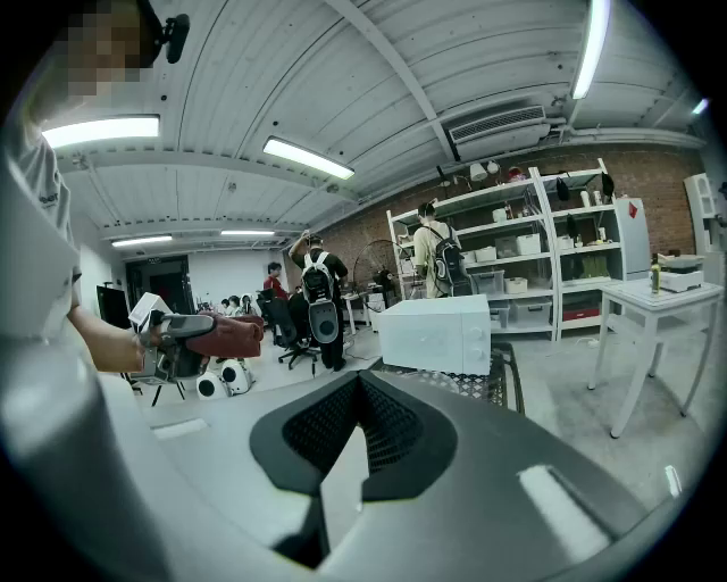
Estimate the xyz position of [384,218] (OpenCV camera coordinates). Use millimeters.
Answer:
(458, -1317, 3197)

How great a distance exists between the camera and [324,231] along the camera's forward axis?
4.276m

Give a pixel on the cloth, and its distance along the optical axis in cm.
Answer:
[223, 337], 22.3 cm

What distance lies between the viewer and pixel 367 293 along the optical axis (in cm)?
330.1

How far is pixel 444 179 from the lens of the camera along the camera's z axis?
6.385 ft

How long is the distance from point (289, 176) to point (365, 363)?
2903 mm

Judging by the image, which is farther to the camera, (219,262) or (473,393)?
(219,262)

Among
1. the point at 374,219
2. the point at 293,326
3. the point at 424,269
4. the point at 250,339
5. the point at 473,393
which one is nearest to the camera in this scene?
the point at 250,339

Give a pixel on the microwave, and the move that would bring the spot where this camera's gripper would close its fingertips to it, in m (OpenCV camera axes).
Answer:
(437, 332), offset (0.294, 0.120, 0.490)

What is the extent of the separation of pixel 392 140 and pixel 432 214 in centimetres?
129.3

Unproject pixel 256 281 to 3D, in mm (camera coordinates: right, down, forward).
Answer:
(-3244, -152, 4824)

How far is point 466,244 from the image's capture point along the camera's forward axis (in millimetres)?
2335

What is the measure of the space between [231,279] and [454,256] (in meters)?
5.509

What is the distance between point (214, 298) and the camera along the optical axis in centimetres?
394.6

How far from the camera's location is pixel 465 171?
2167 mm

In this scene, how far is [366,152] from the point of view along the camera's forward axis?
6.971 feet

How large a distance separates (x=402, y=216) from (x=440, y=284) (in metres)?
1.281

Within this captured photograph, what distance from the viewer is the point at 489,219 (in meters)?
2.098

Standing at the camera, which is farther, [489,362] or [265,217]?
[265,217]
